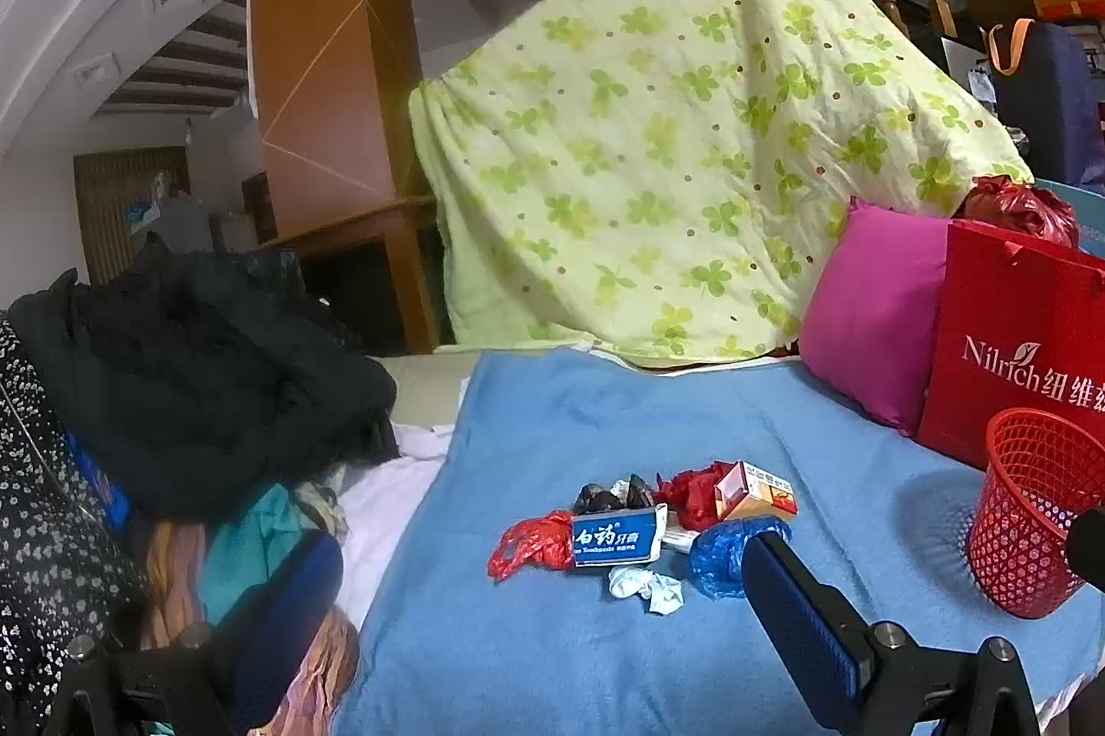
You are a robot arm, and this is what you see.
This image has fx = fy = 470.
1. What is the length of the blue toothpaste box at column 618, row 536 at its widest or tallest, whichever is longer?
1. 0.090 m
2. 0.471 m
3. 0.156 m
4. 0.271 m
1
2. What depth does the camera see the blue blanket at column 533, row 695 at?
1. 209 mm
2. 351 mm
2
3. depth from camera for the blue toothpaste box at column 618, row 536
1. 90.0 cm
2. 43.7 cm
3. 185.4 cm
2
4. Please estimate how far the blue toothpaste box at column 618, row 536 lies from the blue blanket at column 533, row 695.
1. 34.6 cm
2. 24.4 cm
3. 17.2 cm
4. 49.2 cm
3
